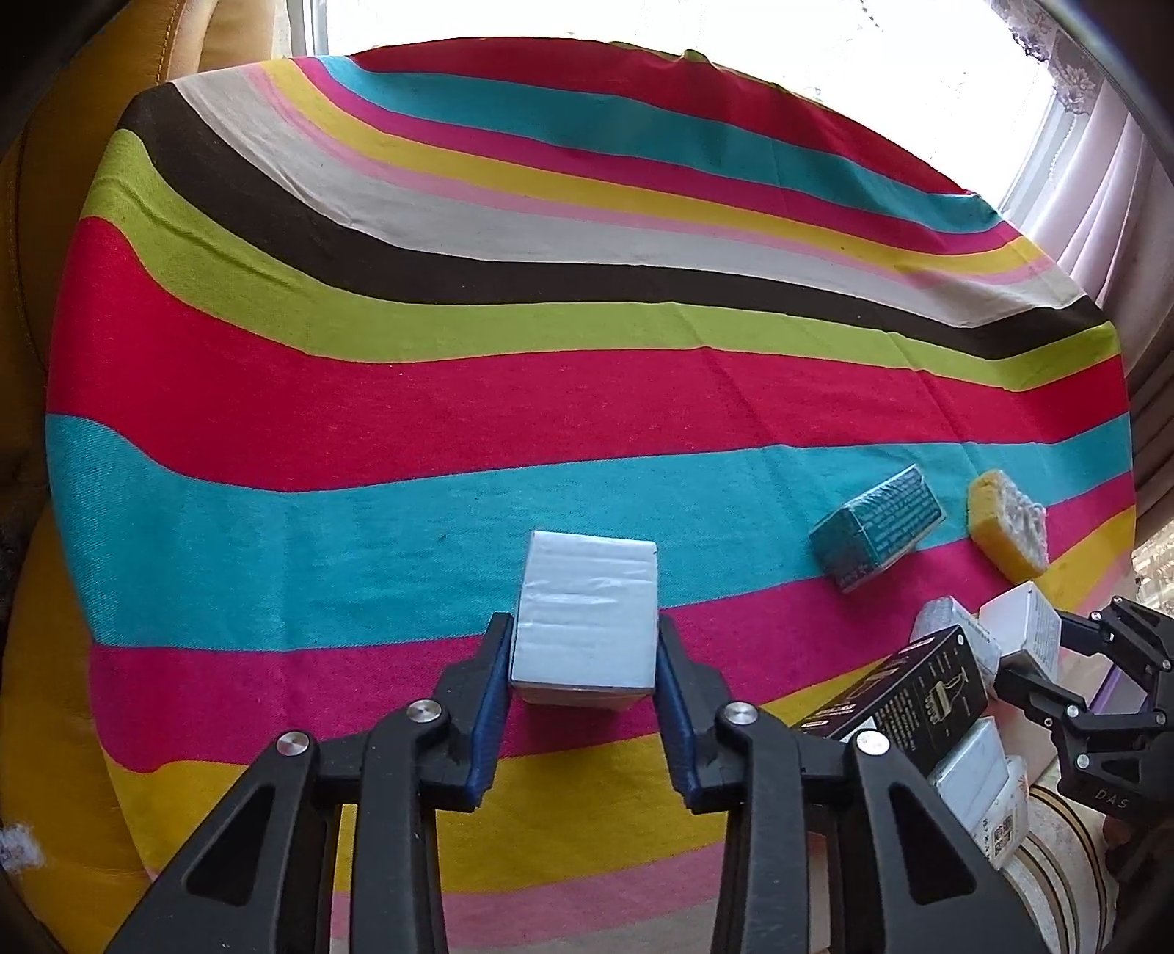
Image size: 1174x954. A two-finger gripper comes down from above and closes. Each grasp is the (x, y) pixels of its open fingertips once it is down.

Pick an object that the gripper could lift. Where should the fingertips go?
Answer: [[844, 486], [901, 583]]

